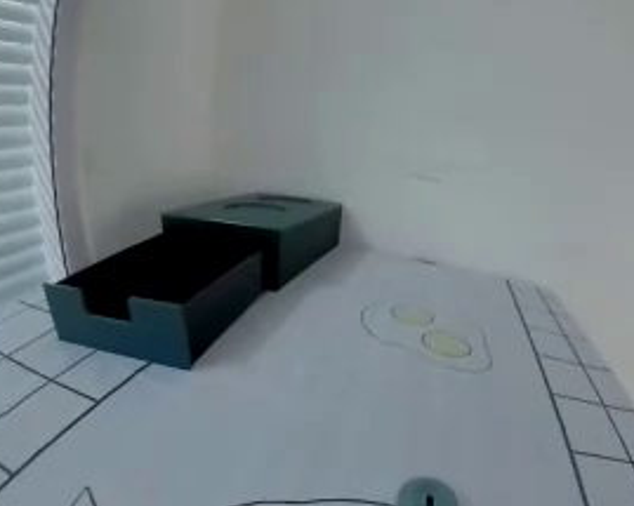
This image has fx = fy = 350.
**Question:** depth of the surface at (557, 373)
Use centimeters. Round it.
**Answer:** Depth: 26 cm.

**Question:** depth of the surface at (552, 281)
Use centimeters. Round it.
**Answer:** Depth: 48 cm.

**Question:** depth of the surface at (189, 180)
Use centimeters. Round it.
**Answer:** Depth: 59 cm.

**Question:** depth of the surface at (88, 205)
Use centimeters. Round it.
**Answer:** Depth: 42 cm.

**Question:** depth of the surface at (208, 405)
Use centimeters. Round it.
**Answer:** Depth: 20 cm.

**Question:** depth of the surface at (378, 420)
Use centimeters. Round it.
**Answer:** Depth: 20 cm.

